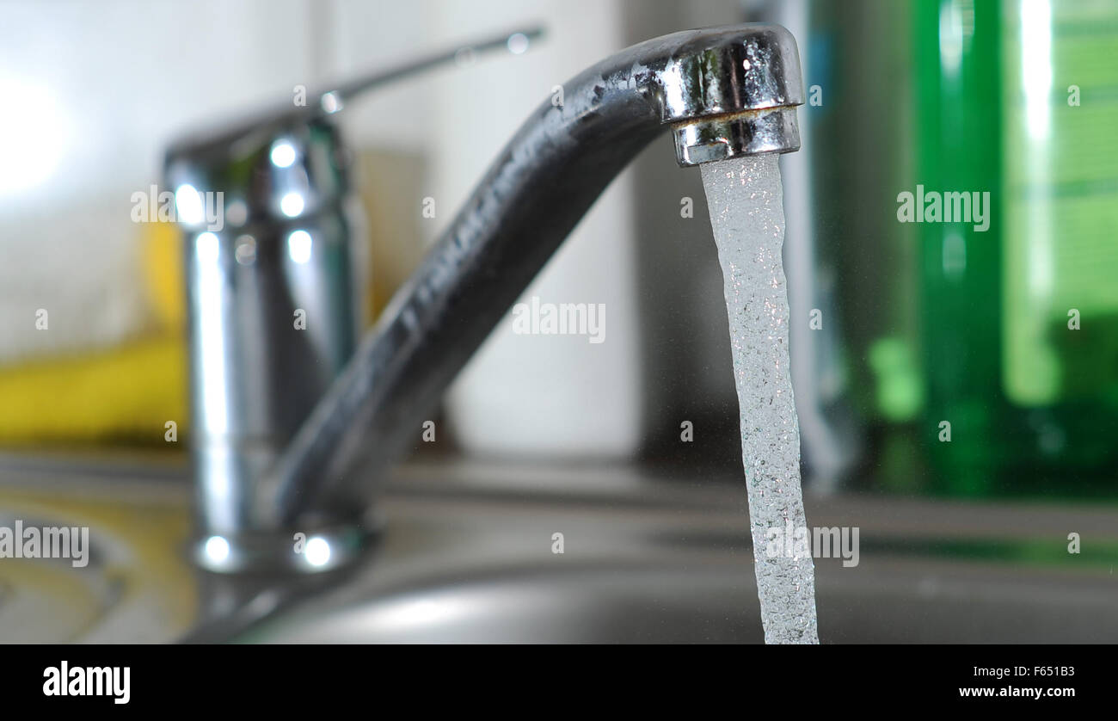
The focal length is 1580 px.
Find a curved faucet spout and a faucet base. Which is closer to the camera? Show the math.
Curved faucet spout: at (524, 239), depth ≈ 35.2 cm
Faucet base: at (285, 549), depth ≈ 42.3 cm
Depths: 35.2 < 42.3
Closer: curved faucet spout
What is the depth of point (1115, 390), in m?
0.452
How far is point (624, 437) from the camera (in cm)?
47.9
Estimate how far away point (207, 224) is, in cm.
41.6
